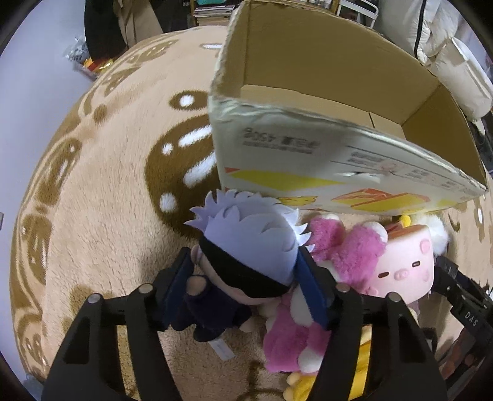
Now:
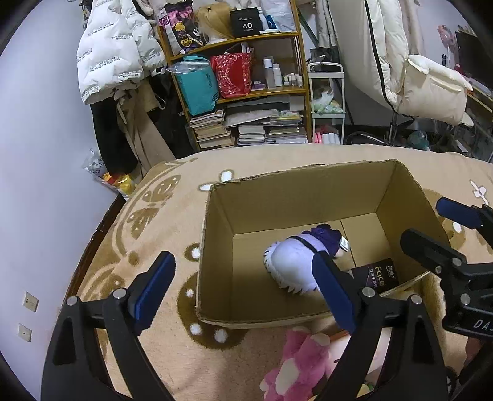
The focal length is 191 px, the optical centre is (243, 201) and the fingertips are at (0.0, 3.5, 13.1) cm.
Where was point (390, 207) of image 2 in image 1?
[420, 126]
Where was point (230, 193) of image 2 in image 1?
[265, 16]
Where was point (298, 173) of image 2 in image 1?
[355, 28]
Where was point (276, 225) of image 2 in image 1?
[301, 85]
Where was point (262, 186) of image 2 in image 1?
[308, 24]
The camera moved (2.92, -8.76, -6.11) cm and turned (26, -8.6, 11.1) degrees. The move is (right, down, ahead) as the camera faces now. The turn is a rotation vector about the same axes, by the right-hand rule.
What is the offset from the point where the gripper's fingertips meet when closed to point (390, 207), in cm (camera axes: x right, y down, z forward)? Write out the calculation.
Same point in image 1: (420, 126)
Lens distortion: too large to triangulate
Depth ≈ 21.5 cm
Right of the camera ≈ 21.2 cm
Down from the camera ≈ 0.9 cm
Offset = (right, down, depth) − fingertips = (21.2, 0.9, 21.5) − (0.0, 3.5, 13.1) = (21.2, -2.6, 8.4) cm
Between the fingers? no
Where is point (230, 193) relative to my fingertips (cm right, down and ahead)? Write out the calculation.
Same point in image 1: (265, 16)
Lens distortion: too large to triangulate
Depth ≈ 21.9 cm
Right of the camera = (x − centre x) × depth / focal length = (230 − 243) × 21.9 / 191 = -1.5 cm
Down from the camera = (y − centre y) × depth / focal length = (193 − 201) × 21.9 / 191 = -0.9 cm
Offset = (right, down, depth) − fingertips = (-1.5, -0.9, 21.9) − (0.0, 3.5, 13.1) = (-1.5, -4.4, 8.8) cm
Between the fingers? no
